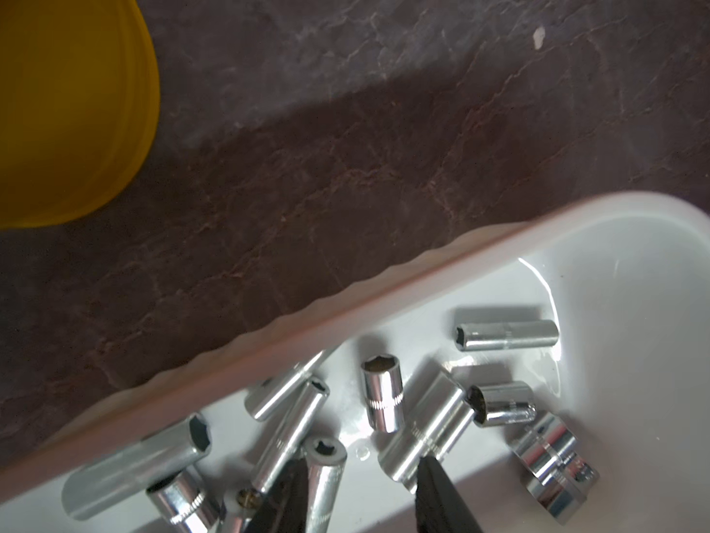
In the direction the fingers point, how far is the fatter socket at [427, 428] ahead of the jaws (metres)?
roughly 0.041 m
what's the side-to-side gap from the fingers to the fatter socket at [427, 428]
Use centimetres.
right 3.0 cm
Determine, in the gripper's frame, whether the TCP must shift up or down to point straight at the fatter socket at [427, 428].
down
